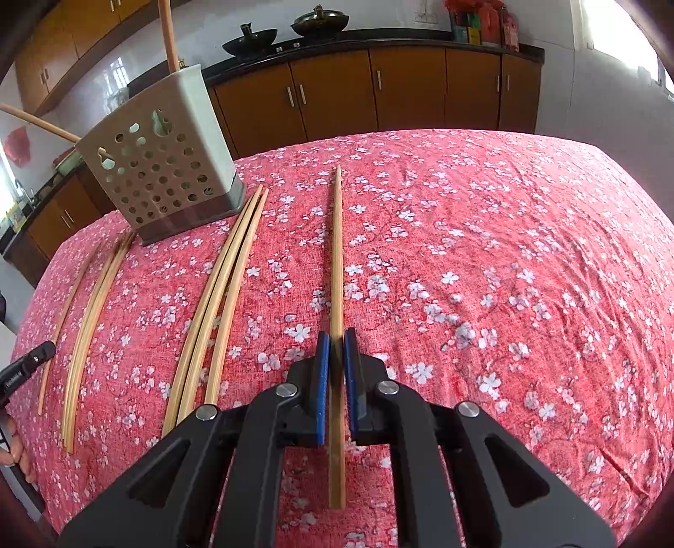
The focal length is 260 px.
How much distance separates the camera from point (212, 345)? The camera is separated from point (212, 345) by 14.2 cm.
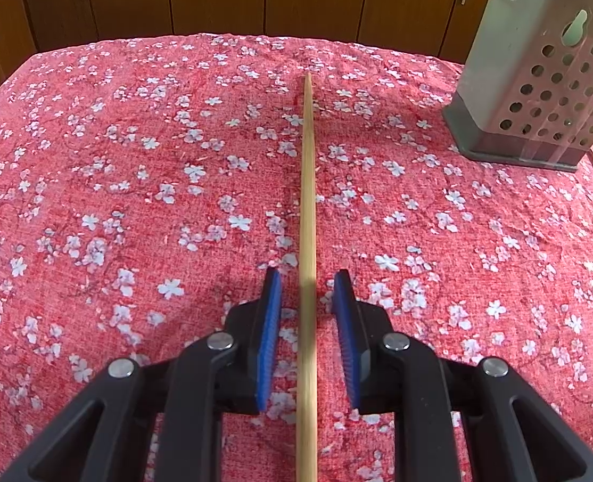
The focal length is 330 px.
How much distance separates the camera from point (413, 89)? The camera is separated from point (413, 89) by 22.7 cm.
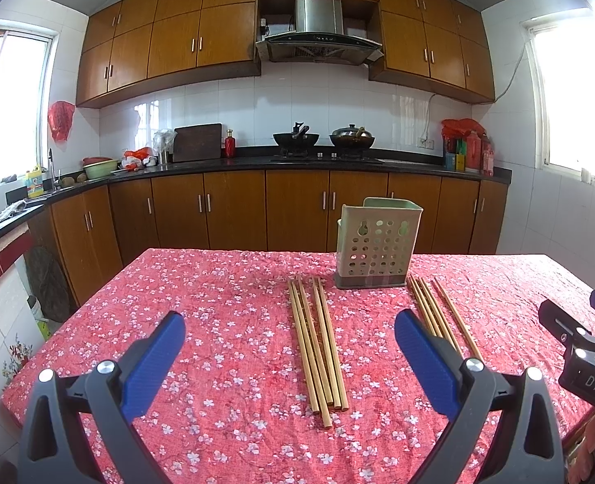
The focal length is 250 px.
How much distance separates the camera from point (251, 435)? The camera is separated from point (251, 435) by 17.5 cm.
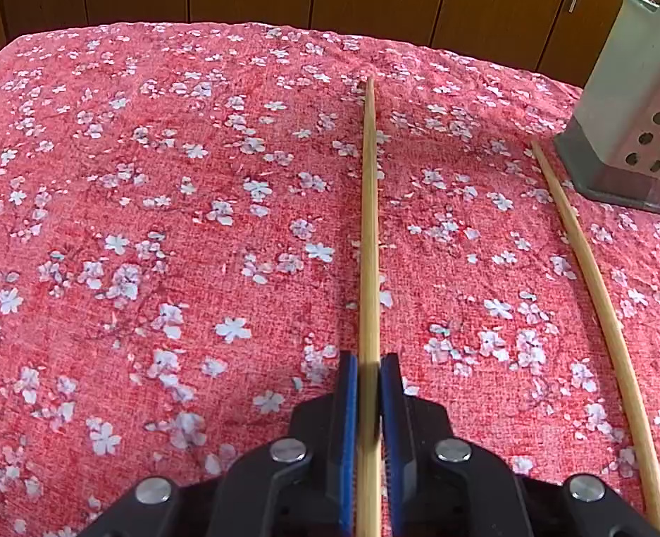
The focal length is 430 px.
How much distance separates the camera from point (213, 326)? The camera is separated from point (213, 326) by 13.7 cm.
